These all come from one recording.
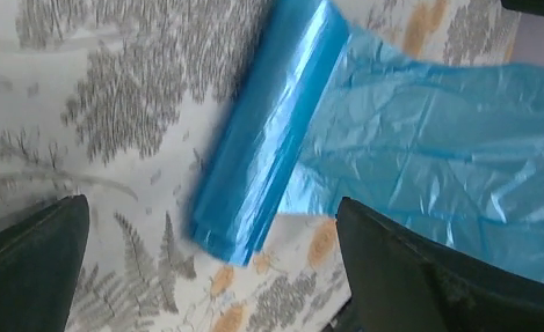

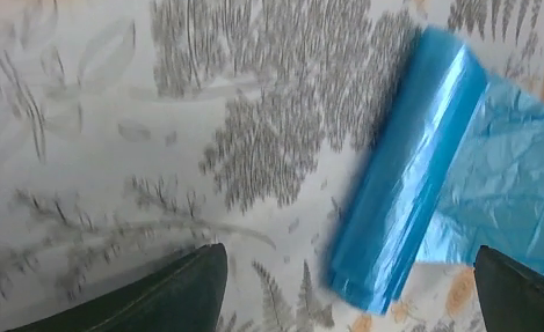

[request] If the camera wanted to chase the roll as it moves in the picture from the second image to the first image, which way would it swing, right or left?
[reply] left
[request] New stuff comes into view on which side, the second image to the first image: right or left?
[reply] right
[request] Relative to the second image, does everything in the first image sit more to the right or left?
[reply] left
